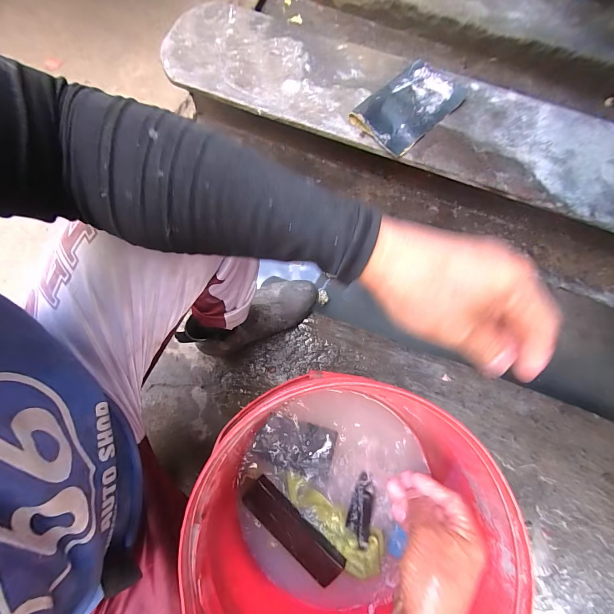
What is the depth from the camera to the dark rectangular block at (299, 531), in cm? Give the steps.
Edge pixels: (245, 479), (338, 576)
True span across the view ~ 18.3 cm
Apparent span = sqrt((338 - 245)**2 + (576 - 479)**2) = 134 px
Focal length ~ 320 px
Distance from the camera = focal length * true span / apparent span = 320 * 18.3 / 134 = 43.7 cm
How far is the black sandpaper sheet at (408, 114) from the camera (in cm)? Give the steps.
Edge pixels: (371, 137), (446, 73)
True span across the view ~ 10.2 cm
Apparent span = sqrt((446 - 371)**2 + (137 - 73)**2) = 99 px
Distance from the camera = focal length * true span / apparent span = 320 * 10.2 / 99 = 33.0 cm
